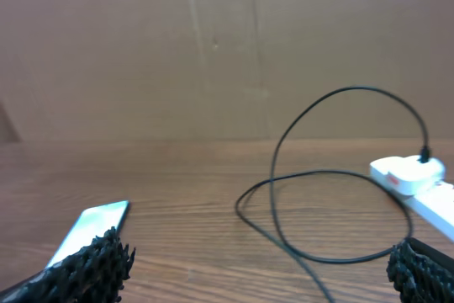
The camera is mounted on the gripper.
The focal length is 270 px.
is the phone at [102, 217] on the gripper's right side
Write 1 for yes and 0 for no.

0

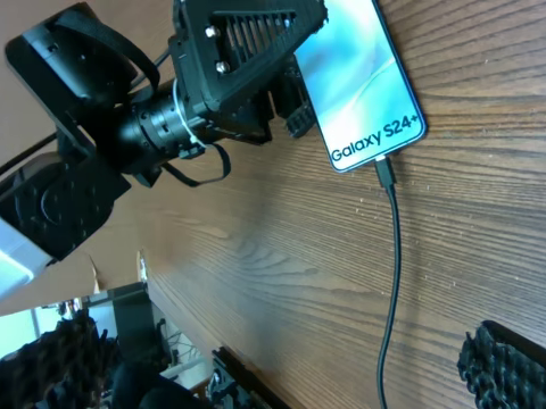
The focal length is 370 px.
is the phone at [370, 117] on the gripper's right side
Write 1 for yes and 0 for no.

1

